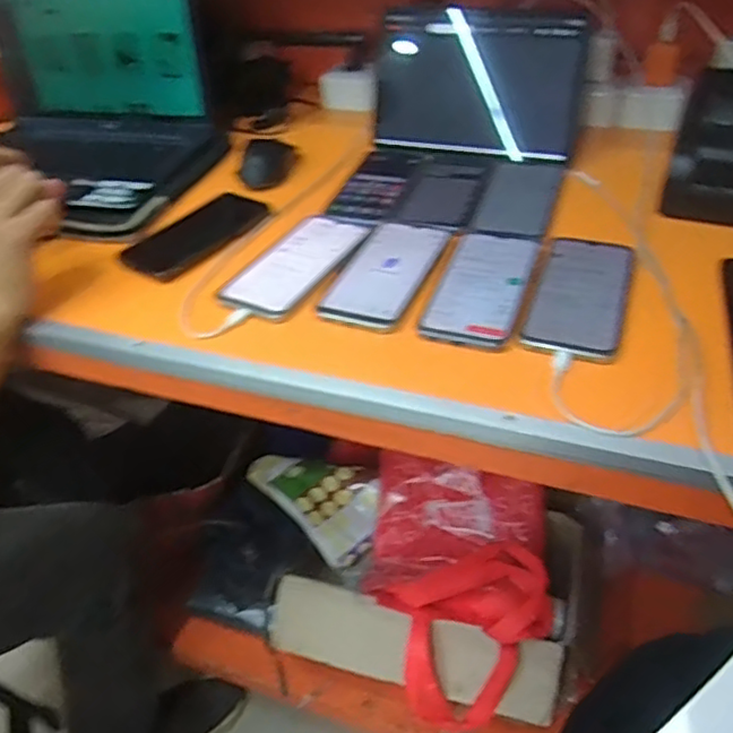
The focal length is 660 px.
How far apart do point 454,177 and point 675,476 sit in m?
0.460

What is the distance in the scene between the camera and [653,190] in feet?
2.426

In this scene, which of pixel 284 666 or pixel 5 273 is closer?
pixel 5 273

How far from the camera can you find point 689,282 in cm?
71.4

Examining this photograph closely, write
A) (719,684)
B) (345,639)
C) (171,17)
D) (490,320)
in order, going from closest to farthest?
(719,684), (490,320), (171,17), (345,639)

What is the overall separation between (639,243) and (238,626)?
82.9 centimetres

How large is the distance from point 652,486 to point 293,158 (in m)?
0.603

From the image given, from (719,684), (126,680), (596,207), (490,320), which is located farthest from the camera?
(126,680)

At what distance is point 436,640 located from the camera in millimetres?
893

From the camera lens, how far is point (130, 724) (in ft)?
3.516

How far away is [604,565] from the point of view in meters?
1.108

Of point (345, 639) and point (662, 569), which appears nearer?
point (345, 639)

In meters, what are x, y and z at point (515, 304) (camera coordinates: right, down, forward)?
(0.129, -0.054, 0.577)

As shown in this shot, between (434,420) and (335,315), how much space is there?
149mm

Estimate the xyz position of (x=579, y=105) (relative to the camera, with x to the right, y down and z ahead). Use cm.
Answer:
(27.7, -33.8, 86.3)

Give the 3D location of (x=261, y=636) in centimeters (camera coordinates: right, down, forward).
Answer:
(-16.7, 43.0, 106.0)

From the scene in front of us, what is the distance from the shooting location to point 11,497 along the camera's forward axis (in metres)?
1.064

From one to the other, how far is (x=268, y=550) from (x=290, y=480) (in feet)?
0.405

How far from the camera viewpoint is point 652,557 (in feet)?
3.502

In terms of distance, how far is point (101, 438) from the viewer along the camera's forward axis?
41.71 inches

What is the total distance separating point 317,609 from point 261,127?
0.692 meters

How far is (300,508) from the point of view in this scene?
106.3 centimetres

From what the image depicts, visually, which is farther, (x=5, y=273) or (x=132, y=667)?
(x=132, y=667)
